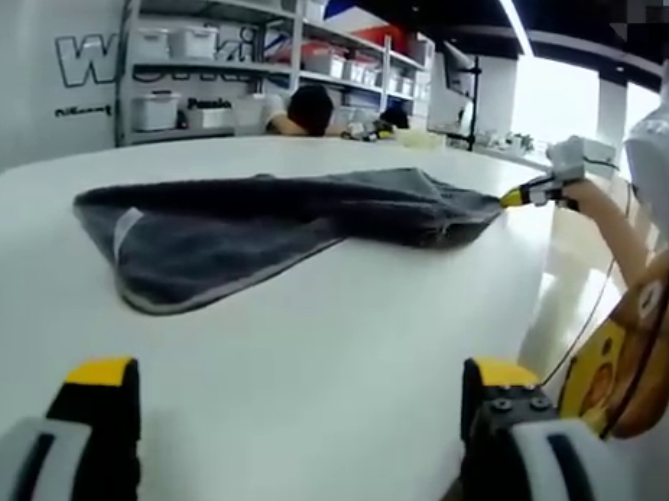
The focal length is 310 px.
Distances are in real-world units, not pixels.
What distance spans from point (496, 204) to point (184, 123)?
90.10 inches

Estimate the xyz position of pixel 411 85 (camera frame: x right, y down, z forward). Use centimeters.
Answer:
(137.6, -282.1, 464.2)

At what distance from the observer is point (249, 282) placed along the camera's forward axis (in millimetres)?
243

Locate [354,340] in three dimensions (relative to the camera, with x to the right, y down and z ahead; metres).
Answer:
(0.014, 0.060, 0.199)

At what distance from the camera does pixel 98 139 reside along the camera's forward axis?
175.0 cm

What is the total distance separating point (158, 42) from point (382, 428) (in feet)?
8.546

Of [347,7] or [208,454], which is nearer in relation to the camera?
[208,454]

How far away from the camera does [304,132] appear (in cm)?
169.1

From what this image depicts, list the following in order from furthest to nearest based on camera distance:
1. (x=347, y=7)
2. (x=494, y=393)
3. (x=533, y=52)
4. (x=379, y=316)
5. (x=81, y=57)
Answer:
1. (x=533, y=52)
2. (x=347, y=7)
3. (x=81, y=57)
4. (x=379, y=316)
5. (x=494, y=393)

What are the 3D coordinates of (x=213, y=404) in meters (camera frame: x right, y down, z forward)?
(-0.061, 0.081, 0.135)

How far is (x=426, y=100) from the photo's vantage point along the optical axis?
5.029 metres

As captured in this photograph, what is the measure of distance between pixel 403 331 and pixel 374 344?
27 mm

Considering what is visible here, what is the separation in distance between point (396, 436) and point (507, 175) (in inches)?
48.79

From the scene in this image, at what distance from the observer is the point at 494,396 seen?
0.078 meters

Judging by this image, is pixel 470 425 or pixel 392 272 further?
pixel 392 272

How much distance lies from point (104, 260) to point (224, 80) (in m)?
2.811

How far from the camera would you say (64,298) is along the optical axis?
6.81 inches

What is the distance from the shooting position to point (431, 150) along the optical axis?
1.549 metres

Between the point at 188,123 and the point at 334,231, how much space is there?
2259mm

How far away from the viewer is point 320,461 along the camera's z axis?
116mm

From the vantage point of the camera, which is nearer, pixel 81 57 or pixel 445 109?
pixel 81 57

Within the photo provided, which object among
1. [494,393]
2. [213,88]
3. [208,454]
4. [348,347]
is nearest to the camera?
[494,393]

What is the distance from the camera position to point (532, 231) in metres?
0.462
